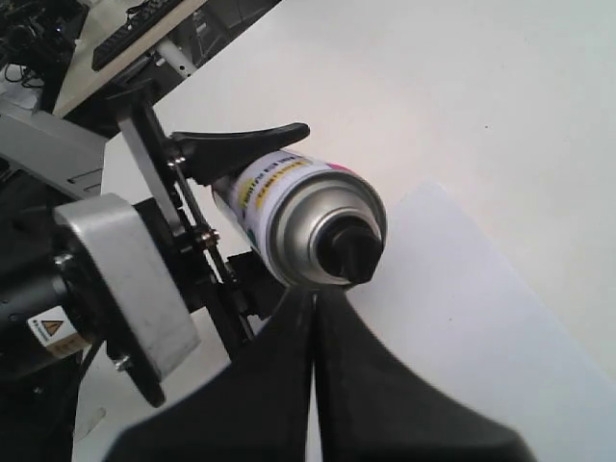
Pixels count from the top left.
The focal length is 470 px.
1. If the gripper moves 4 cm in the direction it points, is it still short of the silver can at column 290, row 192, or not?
yes
